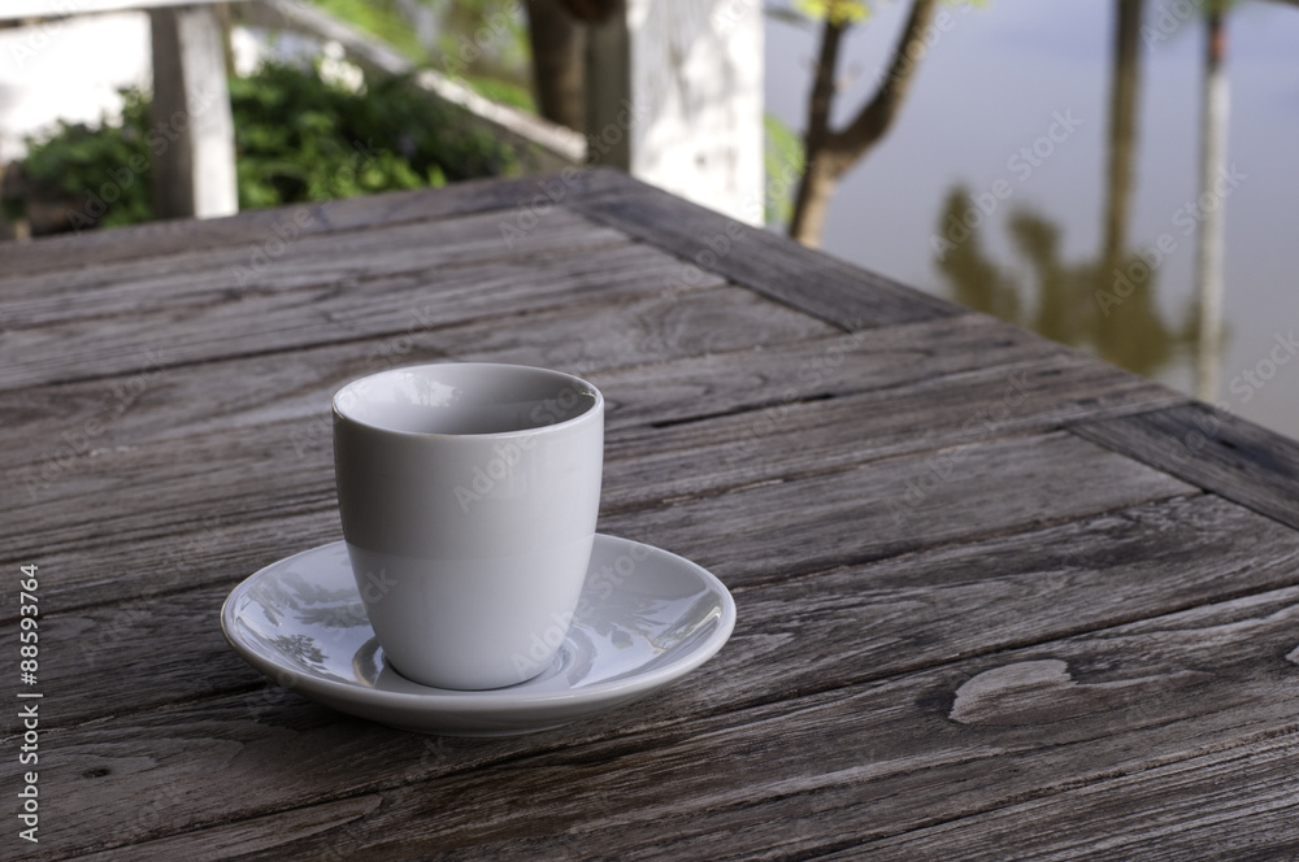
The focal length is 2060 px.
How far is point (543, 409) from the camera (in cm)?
61.6
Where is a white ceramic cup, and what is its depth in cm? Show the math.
Position in the image: (469, 514)
Edges: (466, 364), (472, 688)
Apparent size = √((472 - 466)² + (688 - 364)²) = 324 px
True size ≈ 9.3 cm
Distance = focal length × true size / apparent size = 2060 × 9.3 / 324 = 59.1 cm
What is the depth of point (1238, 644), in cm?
62.9
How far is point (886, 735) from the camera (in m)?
0.59
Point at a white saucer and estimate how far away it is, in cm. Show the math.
Position in the image: (583, 679)
Edges: (233, 644), (728, 636)
Apparent size = √((728 - 233)² + (644 - 636)²) = 495 px
True size ≈ 14.8 cm
Distance = focal length × true size / apparent size = 2060 × 14.8 / 495 = 61.6 cm
